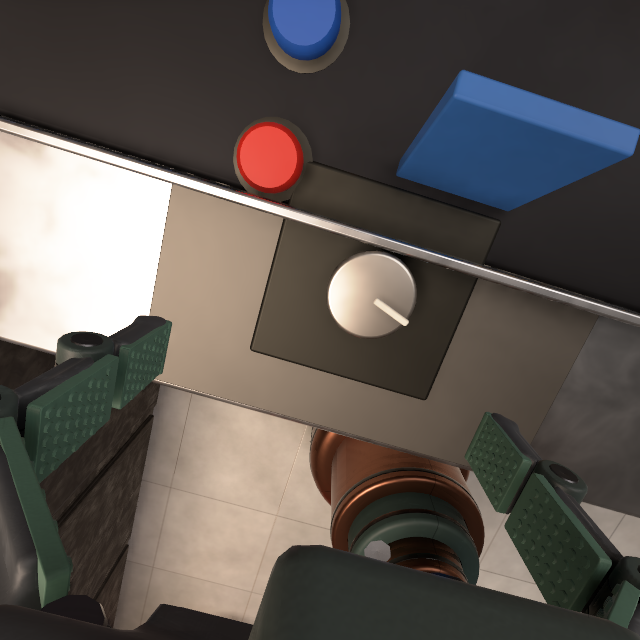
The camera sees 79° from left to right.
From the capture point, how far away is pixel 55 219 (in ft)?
1.15

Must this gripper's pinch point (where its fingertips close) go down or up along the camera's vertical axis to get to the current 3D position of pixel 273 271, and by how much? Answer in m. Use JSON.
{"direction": "up", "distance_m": 0.074}

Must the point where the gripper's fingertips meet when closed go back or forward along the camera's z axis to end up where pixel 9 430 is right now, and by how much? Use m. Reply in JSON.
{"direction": "back", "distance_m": 0.087}

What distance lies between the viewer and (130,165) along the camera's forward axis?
298 millimetres

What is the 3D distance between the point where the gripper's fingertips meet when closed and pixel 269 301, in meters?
0.20

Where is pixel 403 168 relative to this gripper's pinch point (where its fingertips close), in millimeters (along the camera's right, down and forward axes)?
(62, -148, 131)

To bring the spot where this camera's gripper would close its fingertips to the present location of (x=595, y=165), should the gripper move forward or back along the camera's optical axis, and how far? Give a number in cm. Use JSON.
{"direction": "forward", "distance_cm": 5.1}

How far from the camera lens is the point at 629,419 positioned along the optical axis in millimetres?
390

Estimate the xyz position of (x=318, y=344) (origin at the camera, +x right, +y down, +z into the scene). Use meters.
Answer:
(-0.001, 0.023, 0.366)

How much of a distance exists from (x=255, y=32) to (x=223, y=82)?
0.141ft

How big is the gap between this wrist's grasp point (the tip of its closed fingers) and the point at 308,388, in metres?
0.22

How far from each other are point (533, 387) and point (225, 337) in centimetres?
30.2

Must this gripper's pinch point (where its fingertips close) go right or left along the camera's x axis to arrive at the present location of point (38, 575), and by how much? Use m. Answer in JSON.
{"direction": "left", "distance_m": 0.046}

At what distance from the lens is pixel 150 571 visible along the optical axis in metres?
1.63

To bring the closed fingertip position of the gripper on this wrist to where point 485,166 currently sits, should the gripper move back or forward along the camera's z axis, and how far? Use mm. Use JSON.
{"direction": "forward", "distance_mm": 89}

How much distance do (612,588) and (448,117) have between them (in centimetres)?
21.5

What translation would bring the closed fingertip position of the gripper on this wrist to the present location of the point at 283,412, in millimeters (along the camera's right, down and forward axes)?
(-39, 63, 225)

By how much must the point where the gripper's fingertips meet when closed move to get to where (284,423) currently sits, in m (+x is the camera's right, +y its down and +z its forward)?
(-0.130, 0.343, 1.237)

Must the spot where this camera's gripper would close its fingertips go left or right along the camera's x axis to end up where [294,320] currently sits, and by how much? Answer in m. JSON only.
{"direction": "left", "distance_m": 0.025}

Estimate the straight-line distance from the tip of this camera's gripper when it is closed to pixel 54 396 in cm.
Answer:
10.0
